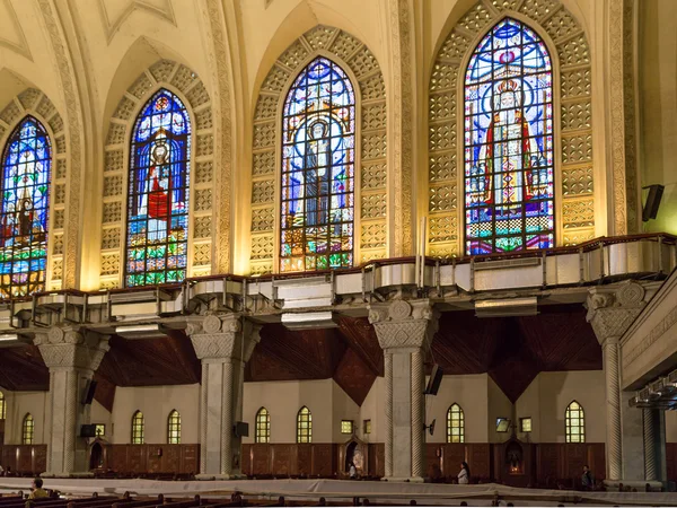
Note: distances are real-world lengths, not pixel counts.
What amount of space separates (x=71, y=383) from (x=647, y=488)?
46.9 feet

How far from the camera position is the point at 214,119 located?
26.3 metres

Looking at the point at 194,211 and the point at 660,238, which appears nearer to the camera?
the point at 660,238

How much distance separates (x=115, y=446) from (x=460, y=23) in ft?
50.5

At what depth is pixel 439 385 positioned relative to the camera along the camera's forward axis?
2414 centimetres

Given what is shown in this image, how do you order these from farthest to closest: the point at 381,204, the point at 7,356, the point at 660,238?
the point at 7,356 → the point at 381,204 → the point at 660,238

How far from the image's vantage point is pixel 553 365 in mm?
25391

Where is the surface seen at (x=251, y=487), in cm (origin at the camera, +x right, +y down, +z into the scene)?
(-161, 428, 1920)

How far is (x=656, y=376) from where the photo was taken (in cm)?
1709

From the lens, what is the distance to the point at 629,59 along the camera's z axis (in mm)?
22375

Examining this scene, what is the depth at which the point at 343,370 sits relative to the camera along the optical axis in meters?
27.3

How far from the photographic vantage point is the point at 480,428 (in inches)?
1017

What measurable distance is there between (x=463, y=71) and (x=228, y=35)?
5.90 meters

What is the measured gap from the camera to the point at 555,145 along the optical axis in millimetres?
23359

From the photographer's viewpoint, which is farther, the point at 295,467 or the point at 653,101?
the point at 295,467

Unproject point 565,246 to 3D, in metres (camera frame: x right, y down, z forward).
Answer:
(4.74, -0.15, 21.81)

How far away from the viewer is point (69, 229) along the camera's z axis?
91.1 ft

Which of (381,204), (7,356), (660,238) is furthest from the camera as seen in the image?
(7,356)

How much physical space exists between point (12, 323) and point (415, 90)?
470 inches

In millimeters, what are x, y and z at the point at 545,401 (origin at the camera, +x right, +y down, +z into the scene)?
(5097, 3625, 25734)

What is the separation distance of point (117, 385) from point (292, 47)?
11015mm

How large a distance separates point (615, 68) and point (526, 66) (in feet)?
8.52

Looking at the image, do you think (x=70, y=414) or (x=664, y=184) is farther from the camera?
(x=70, y=414)
